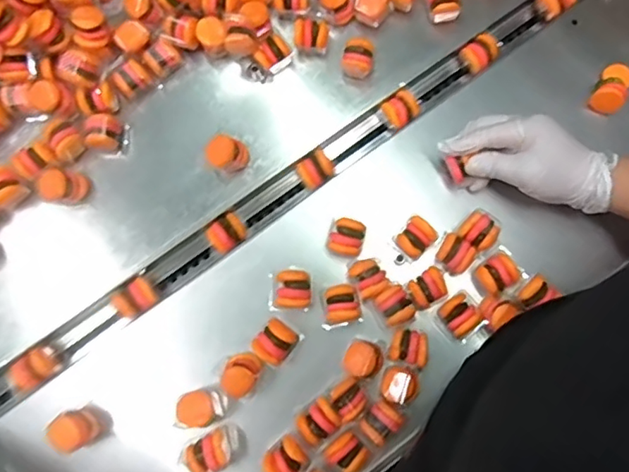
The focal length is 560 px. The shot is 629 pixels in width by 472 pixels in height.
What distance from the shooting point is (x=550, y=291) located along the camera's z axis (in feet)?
1.545

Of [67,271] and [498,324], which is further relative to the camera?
[67,271]

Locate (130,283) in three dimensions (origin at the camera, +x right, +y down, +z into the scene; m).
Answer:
(-0.163, 0.042, 0.523)

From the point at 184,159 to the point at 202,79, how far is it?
81 mm

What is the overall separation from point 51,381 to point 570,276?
47.1 cm

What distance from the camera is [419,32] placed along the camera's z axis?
1.804 ft

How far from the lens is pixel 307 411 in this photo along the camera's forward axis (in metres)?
0.475

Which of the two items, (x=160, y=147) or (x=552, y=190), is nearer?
(x=552, y=190)

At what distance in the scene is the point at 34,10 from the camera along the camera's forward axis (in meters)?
0.514

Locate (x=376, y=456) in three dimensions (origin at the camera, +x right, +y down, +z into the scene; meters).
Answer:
(0.053, 0.183, 0.470)

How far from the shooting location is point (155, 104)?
0.558 m

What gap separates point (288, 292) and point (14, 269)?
0.833ft

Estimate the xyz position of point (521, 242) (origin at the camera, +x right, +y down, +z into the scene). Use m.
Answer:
(0.188, 0.006, 0.490)

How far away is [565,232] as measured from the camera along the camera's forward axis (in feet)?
1.616

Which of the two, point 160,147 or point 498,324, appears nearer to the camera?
point 498,324

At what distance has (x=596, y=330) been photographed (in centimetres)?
28.0

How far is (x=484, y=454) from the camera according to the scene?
11.44 inches

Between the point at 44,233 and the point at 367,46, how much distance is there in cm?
34.8

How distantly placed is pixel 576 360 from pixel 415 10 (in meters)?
0.398

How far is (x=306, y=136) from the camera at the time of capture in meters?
0.581

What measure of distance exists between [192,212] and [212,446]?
0.205m
